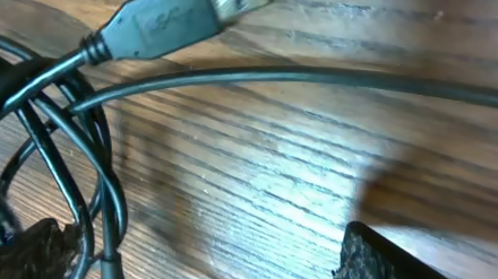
Operator: What movement along the gripper's own three axes takes its tips to the USB plug? Give it in cm. Tell me briefly.
Robot: 1 cm left, 5 cm up and 2 cm forward.
